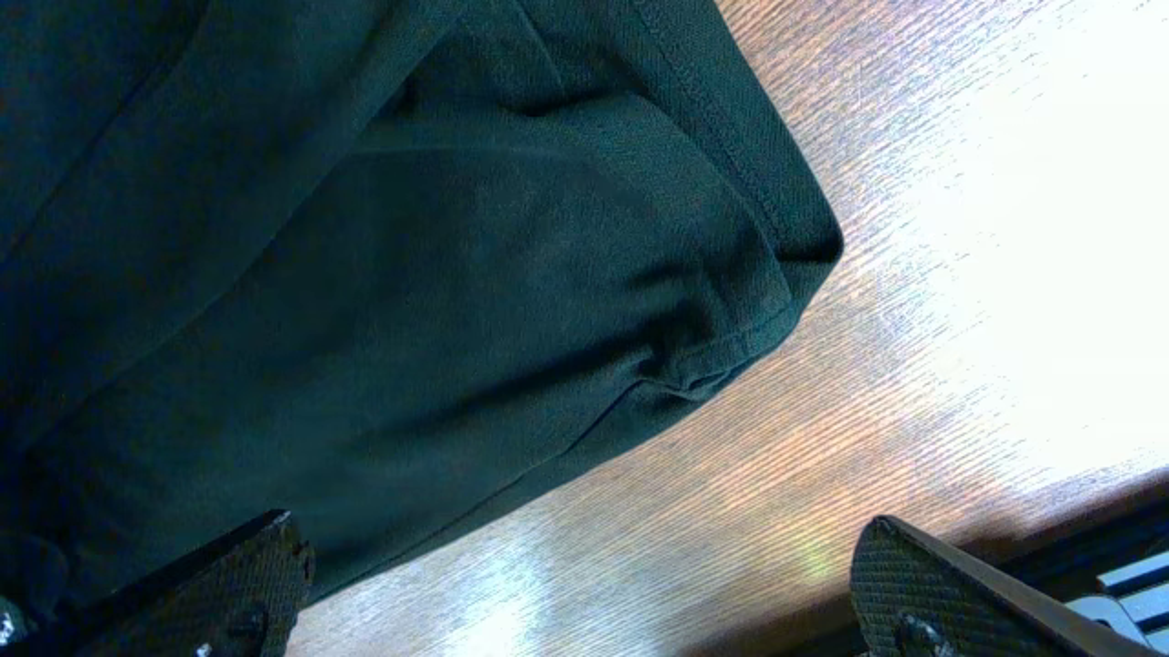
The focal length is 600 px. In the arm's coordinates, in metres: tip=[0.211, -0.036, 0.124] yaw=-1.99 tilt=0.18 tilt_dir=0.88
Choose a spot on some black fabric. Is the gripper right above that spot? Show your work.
Black fabric: pixel (415, 236)
Going straight down, the gripper lands at: (645, 292)
Offset right in the picture ≈ -0.087 m
Offset up in the picture ≈ 0.016 m
Picture right, in the arm's axes = (cos(yaw), sin(yaw)) = (cos(-1.99), sin(-1.99)) = (-0.407, -0.913)
Picture up, in the arm's axes = (-sin(yaw), cos(yaw)) = (0.913, -0.407)
Move = offset right · picture right + offset up · picture up = -0.087 · (-0.407, -0.913) + 0.016 · (0.913, -0.407) = (0.050, 0.073) m
Target = tip + move = (0.211, -0.036) + (0.050, 0.073) = (0.261, 0.037) m
Length of the move = √(0.050² + 0.073²) = 0.088 m
Lined up (within 0.02 m)? 0.088 ≥ 0.02, so no
